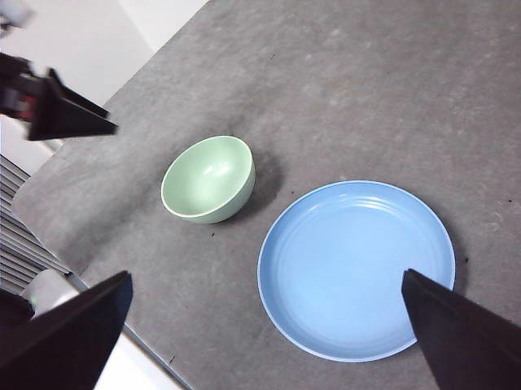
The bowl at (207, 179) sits 17.5 in from the gripper's fingertips.
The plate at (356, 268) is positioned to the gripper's right.
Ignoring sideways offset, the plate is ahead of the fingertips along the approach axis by 9.1 in.
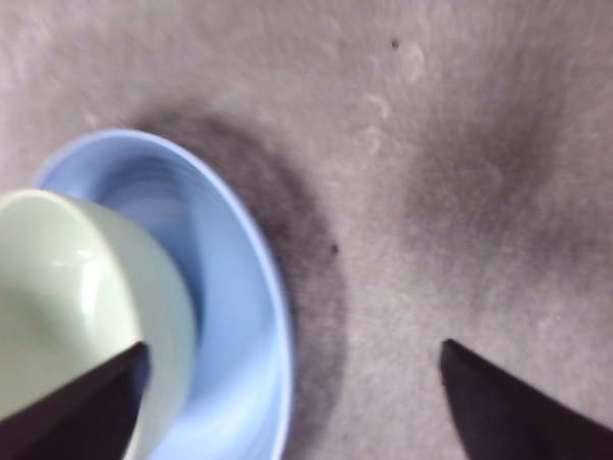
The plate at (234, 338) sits 3.7 in from the gripper's fingertips.
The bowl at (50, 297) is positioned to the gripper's left.
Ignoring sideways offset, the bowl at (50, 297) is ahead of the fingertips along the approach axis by 4.9 in.
